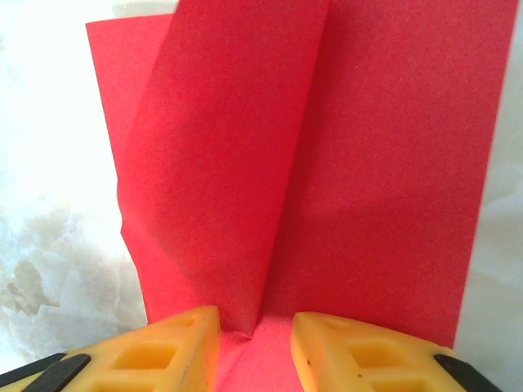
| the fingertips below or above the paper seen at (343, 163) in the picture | below |
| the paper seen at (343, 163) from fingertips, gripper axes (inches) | 1 to the right / 2 up / 0 back |
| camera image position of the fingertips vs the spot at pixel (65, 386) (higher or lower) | higher |
